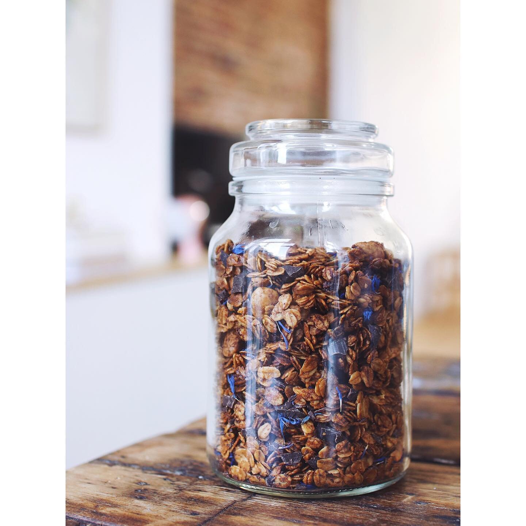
The real width of the glass jar near (x=309, y=316) is roughly 10.1 cm.
Of the two objects, the jar neck near (x=313, y=189) and the glass jar near (x=309, y=316), the larger is the glass jar.
The estimate for the length of the jar glass lid near (x=310, y=149) is 8.4 cm.
Along the camera's viewing axis, the glass jar near (x=309, y=316) is 47.0 cm out.
